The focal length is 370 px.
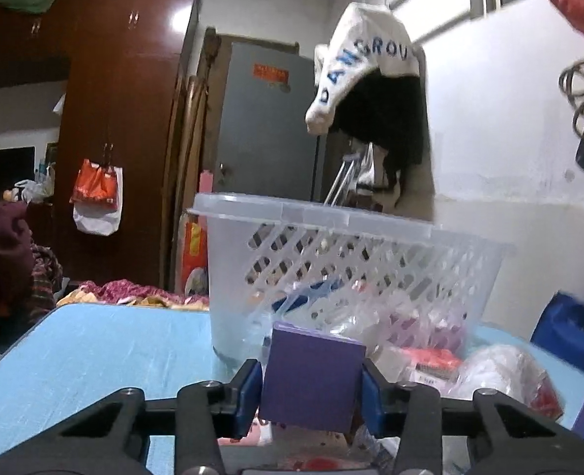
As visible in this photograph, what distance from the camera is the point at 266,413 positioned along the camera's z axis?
127 mm

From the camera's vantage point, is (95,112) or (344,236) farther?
(95,112)

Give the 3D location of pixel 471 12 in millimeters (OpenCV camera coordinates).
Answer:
(646, -869, 1061)

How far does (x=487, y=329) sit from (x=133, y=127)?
230.4 cm

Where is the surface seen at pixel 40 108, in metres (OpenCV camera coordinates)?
(-2.015, -1.111, 2.310)

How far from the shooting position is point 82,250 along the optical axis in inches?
84.59

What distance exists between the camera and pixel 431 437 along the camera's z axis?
0.216 feet

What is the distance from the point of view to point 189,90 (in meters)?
2.569

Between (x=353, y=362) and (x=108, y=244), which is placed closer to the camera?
(x=353, y=362)

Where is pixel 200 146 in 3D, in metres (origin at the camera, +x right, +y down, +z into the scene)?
(-0.688, -0.695, 2.665)

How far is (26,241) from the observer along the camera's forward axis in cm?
81.0

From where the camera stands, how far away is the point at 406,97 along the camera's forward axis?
135.7 centimetres

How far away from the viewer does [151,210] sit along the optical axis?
224.8 centimetres

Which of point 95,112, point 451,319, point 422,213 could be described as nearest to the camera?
point 451,319

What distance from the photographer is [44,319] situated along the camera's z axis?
0.980 ft

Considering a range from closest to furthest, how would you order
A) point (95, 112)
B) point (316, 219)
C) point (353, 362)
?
point (353, 362) < point (316, 219) < point (95, 112)

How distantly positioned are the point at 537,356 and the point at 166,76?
2.442m

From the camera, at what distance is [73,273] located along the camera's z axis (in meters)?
2.142

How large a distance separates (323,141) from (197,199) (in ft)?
8.867

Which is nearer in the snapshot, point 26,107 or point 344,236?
point 344,236

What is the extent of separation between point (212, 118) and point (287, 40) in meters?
0.953

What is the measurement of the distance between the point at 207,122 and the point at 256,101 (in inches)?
16.33

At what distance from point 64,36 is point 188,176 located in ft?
4.838
